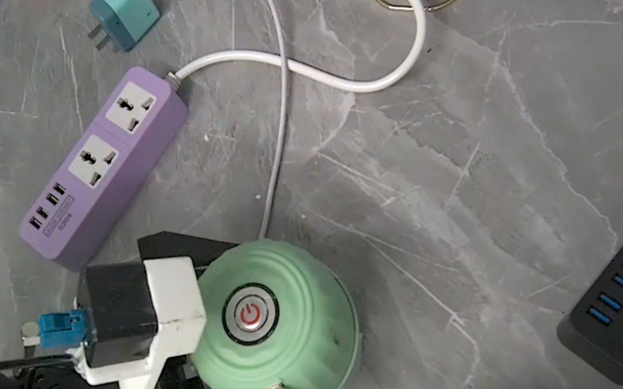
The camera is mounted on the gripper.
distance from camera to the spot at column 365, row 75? 17.2 inches
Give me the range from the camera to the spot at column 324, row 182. 15.9 inches
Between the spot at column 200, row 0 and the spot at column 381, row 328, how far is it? 12.6 inches
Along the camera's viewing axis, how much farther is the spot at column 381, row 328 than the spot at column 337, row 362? 3.0 inches
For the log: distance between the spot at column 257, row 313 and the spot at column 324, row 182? 6.1 inches
